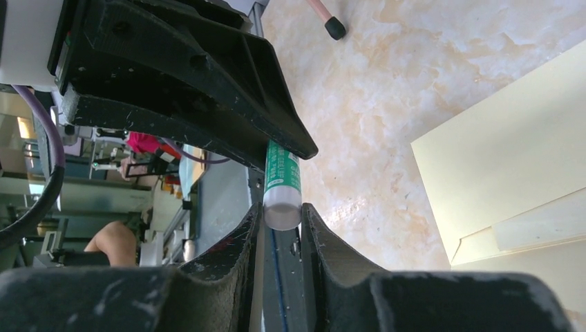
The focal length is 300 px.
In camera coordinates, the point at (x=194, y=52) has a depth of 13.2 centimeters.
Of the point at (x=160, y=263) and the point at (x=83, y=157), the one nearer the lens is the point at (x=160, y=263).
The estimated depth of the point at (x=410, y=81) from the camera is 28.8 centimeters.
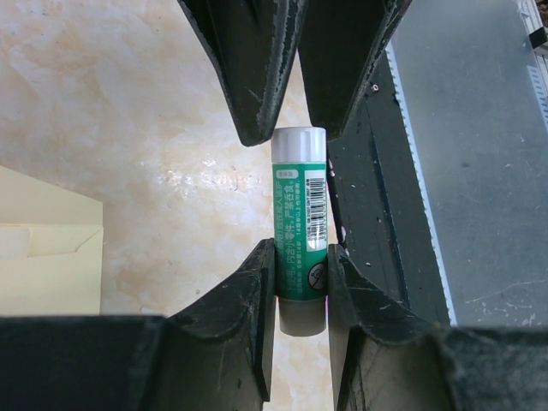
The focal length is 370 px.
In camera coordinates, the point at (x=247, y=43) has a depth of 11.4 centimeters.
Of the point at (x=186, y=282) and the point at (x=209, y=91), the one nearer the lens is the point at (x=186, y=282).
The estimated depth of the point at (x=241, y=38) from the camera is 11.5 centimeters.
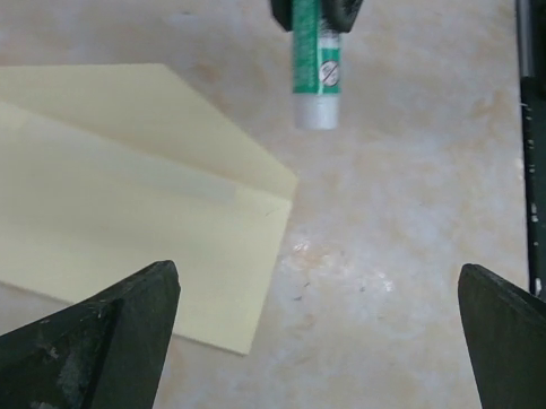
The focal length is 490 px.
In camera coordinates, the point at (x=479, y=365) has a depth of 12.3 centimeters.
Of the point at (x=364, y=231) and the point at (x=85, y=401), the one nearer the lens is the point at (x=85, y=401).
The estimated depth of the point at (x=169, y=28) from the camera is 38.7 centimeters.
